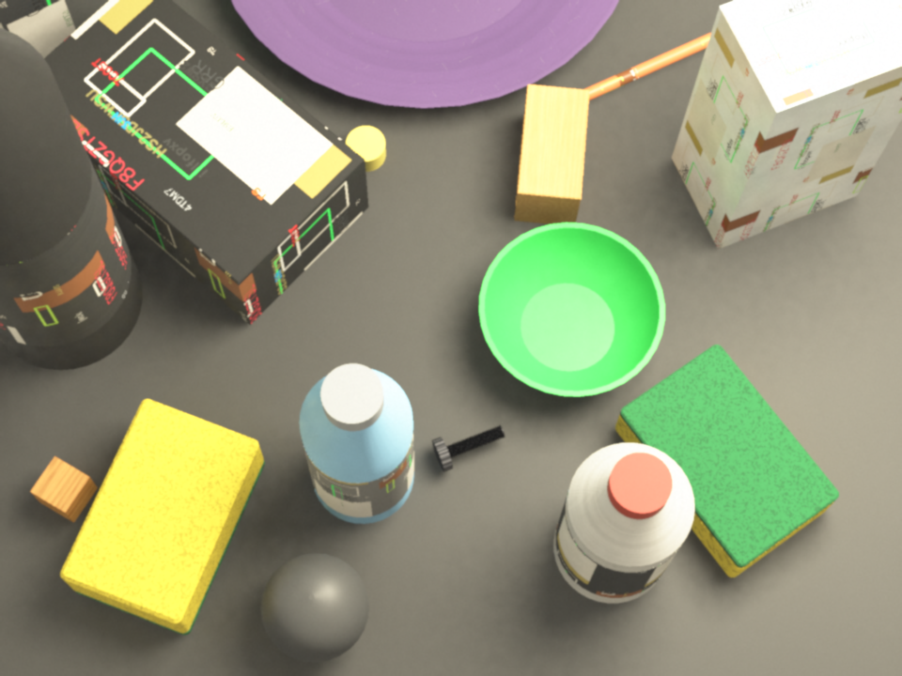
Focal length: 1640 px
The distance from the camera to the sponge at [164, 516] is 0.87 metres.
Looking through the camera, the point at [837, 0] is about 0.83 metres away.
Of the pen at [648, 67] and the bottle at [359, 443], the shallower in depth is the bottle.
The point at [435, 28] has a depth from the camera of 1.01 metres.
